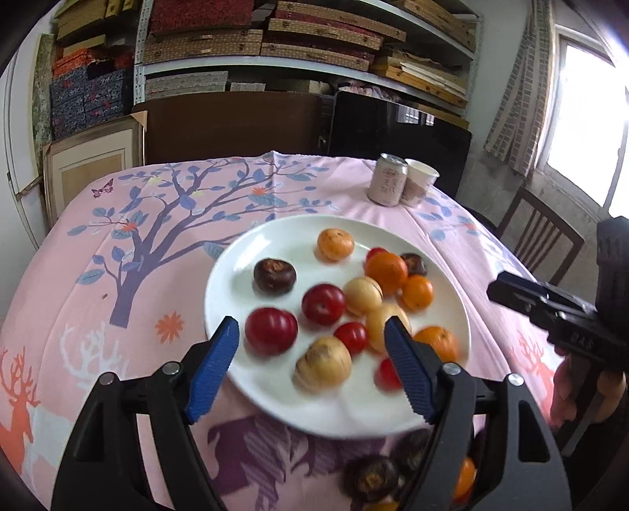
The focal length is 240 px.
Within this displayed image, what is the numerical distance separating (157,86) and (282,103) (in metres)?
0.609

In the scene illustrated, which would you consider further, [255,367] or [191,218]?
[191,218]

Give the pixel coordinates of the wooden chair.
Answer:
(539, 235)

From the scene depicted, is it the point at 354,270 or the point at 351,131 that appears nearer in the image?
the point at 354,270

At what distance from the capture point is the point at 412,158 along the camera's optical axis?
3.860 ft

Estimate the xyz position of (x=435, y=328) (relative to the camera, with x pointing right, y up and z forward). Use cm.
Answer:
(10.5, -5.9, 17.8)

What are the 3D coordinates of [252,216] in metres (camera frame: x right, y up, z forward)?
(-0.086, 0.063, 0.349)

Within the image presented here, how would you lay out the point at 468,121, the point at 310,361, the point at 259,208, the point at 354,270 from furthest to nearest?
the point at 468,121, the point at 259,208, the point at 354,270, the point at 310,361

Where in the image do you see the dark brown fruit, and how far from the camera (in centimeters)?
(274, 274), 22.4 centimeters

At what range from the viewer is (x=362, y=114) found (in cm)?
97.4

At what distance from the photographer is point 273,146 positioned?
3.423ft

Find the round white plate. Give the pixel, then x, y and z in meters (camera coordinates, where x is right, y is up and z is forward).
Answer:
(232, 271), at (-0.075, -0.011, 0.222)

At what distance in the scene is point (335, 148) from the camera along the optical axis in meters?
1.056

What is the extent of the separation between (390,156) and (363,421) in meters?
0.436

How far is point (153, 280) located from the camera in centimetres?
22.7

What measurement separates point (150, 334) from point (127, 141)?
103.1 centimetres

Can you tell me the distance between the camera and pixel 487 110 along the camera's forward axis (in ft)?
3.426

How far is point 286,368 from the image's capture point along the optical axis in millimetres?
177

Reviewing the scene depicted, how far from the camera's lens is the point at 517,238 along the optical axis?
41.62 inches

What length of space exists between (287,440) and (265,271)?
15.0 centimetres
